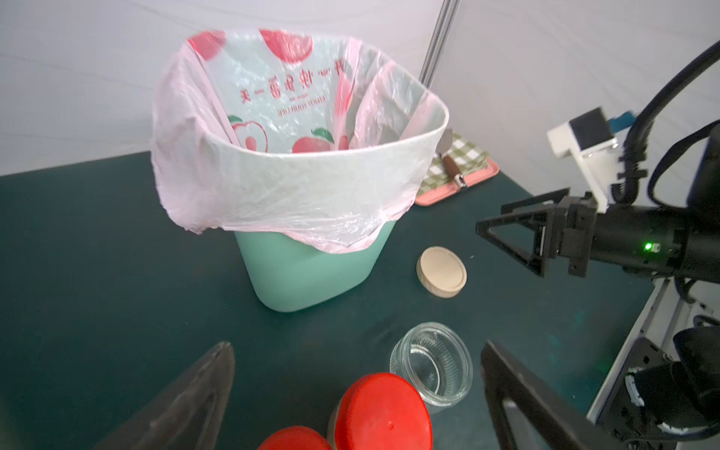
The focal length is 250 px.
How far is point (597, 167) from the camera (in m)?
0.23
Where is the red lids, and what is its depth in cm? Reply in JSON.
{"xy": [383, 408], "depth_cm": 18.5}
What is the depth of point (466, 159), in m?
0.66
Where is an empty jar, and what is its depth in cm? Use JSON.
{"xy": [430, 365], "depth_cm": 33.5}
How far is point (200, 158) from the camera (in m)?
0.17
